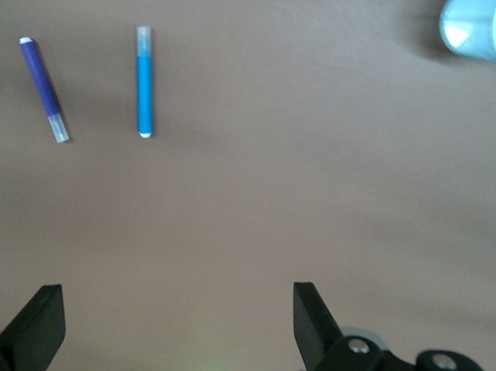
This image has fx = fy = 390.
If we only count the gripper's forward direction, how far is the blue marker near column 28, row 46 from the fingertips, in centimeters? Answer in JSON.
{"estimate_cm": 31.4}
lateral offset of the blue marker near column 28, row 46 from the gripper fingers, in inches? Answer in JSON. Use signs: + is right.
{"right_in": -7.6}
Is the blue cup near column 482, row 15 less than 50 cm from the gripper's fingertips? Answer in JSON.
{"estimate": true}
